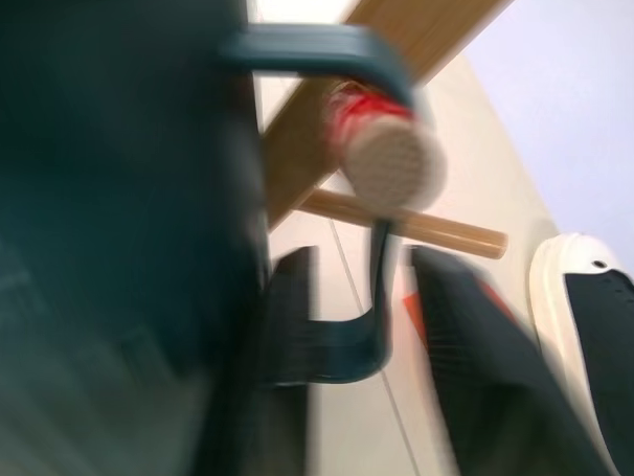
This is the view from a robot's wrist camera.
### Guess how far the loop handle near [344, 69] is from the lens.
6 cm

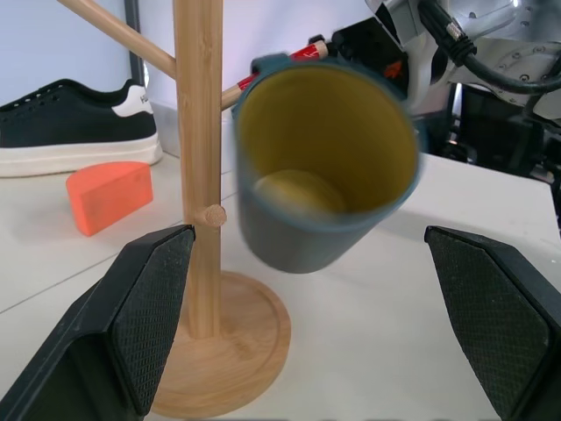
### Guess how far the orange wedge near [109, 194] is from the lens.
36 cm

